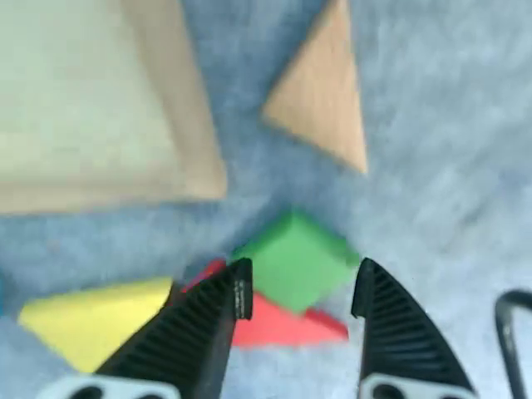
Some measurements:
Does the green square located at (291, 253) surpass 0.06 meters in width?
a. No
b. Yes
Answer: a. No
